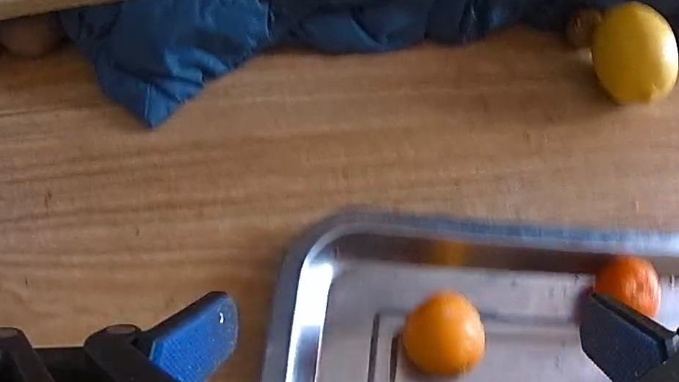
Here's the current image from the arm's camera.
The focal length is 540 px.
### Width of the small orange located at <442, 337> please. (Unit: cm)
3.4 centimetres, roughly.

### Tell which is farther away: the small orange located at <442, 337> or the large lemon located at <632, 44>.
The large lemon is further.

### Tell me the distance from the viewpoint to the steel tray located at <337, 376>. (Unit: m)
It's about 0.219 metres away.

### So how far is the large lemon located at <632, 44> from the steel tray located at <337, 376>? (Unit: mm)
About 237 millimetres.

